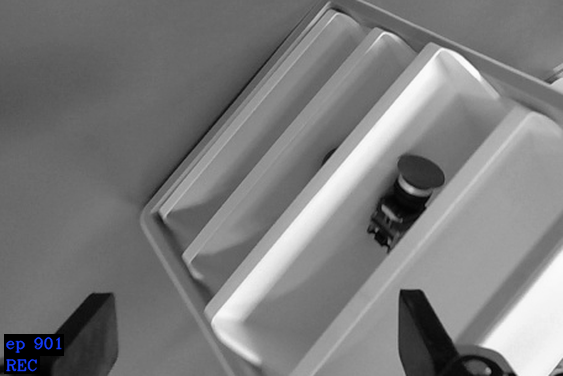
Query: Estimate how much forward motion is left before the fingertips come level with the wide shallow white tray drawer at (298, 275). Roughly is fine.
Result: about 0.21 metres
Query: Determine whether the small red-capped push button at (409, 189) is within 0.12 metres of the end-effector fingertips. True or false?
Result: false
